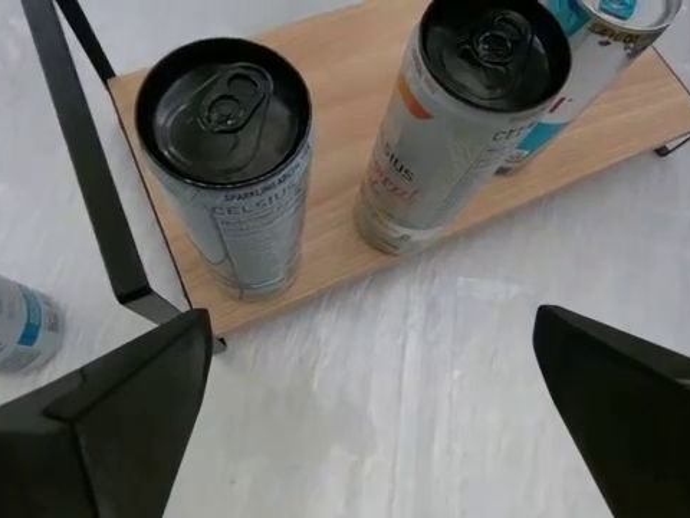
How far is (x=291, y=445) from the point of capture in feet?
0.98

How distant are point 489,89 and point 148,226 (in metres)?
0.26

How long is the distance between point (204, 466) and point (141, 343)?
9.38 inches

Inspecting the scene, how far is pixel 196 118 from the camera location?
5.69 inches

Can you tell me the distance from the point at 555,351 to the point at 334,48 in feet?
0.97

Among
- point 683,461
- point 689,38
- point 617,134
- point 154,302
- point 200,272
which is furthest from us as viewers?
point 689,38

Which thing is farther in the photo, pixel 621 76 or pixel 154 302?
pixel 621 76

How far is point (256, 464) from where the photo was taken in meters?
0.29

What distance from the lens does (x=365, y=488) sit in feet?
0.97

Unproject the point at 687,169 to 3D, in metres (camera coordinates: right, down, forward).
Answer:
(0.286, -0.075, 0.401)

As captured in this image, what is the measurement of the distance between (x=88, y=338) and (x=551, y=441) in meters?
0.32

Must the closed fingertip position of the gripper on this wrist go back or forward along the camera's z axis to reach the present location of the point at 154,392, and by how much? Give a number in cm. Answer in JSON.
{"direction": "back", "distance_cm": 3.3}

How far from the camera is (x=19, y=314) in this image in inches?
9.90

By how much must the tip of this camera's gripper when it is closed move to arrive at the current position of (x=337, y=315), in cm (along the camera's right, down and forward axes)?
(-1.2, 2.0, 21.8)

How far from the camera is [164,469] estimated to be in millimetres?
82

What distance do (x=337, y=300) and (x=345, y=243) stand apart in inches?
2.09

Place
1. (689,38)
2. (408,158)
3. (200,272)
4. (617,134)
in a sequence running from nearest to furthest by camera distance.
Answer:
(408,158), (200,272), (617,134), (689,38)

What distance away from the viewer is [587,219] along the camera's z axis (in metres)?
0.38

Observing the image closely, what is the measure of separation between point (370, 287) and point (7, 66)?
1.087 feet

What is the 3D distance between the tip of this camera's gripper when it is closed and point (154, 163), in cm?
8.5

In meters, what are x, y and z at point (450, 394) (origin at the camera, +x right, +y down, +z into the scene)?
(0.071, 0.091, 0.319)

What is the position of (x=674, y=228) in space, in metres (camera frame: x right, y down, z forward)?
(0.262, -0.025, 0.381)

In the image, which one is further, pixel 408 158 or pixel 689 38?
pixel 689 38

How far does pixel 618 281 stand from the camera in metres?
0.36

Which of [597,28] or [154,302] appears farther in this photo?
[597,28]

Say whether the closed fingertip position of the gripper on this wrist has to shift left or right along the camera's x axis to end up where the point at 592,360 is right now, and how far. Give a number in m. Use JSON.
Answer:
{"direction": "right", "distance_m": 0.041}

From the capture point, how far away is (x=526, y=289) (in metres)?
0.35
